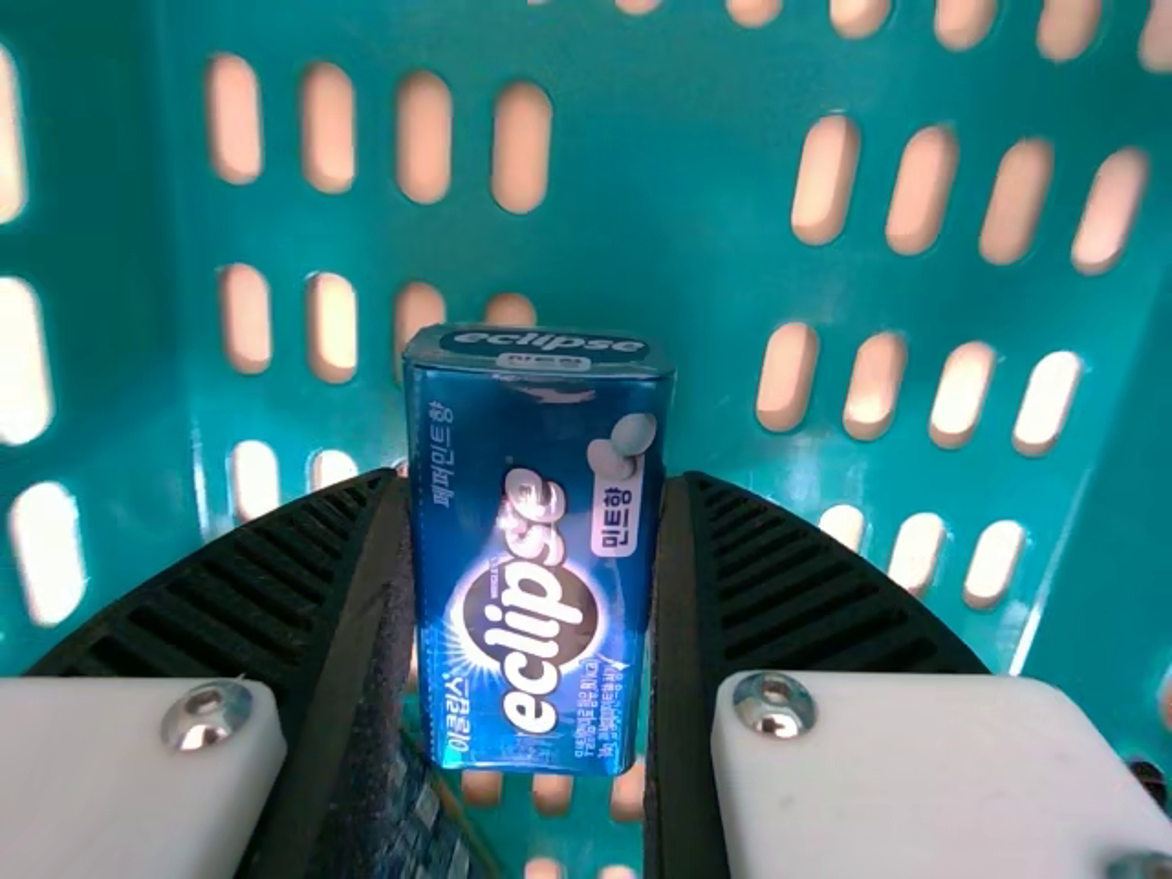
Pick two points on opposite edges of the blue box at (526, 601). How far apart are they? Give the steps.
Physical size ≈ 7.8 cm
Opposite edges: (517, 768), (541, 329)
Apparent size = sqrt((541 - 517)^2 + (768 - 329)^2) = 440 px
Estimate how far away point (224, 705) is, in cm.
6.6
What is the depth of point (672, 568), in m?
0.100
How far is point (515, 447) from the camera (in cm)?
10.7
